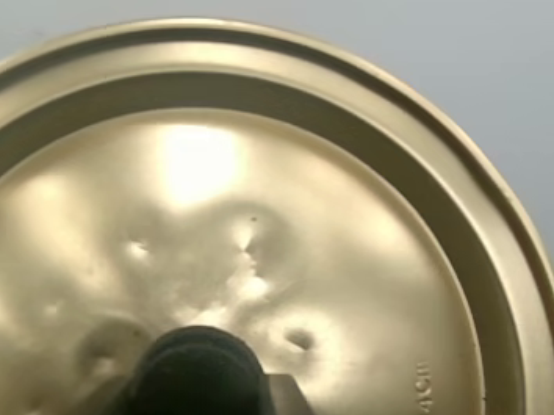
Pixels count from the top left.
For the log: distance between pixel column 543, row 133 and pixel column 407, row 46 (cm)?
11.0 centimetres

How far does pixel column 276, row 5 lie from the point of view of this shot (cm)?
43.1 centimetres

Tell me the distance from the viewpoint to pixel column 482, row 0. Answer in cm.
43.2 centimetres

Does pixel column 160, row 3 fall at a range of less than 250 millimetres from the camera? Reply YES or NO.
NO

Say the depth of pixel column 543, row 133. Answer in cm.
41.8 centimetres

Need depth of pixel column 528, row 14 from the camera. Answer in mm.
431 millimetres

